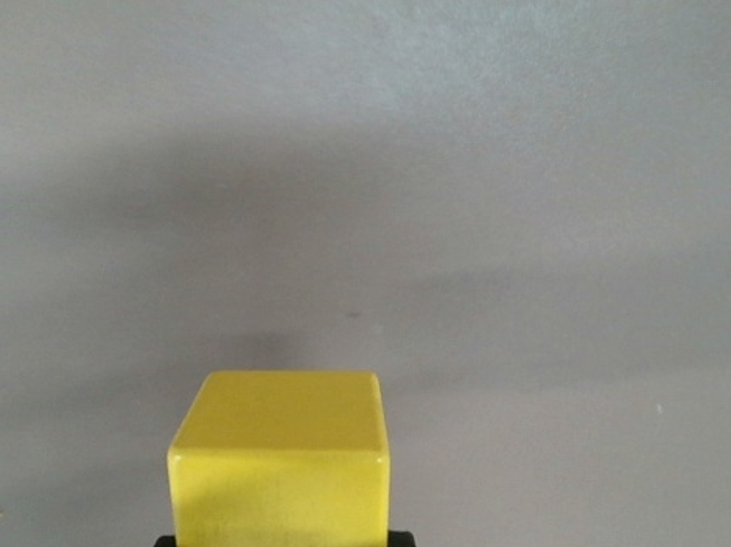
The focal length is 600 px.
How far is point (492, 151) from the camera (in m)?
0.23
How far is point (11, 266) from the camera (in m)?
0.25
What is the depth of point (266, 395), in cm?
15.5
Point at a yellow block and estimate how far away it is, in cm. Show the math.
Pixel: (280, 452)
Opposite edges: (171, 499), (388, 499)
Apparent size = 388 − 171 = 217 px
Real size ≈ 4.8 cm
Depth = focal length × real size / apparent size = 600 × 4.8 / 217 = 13.3 cm
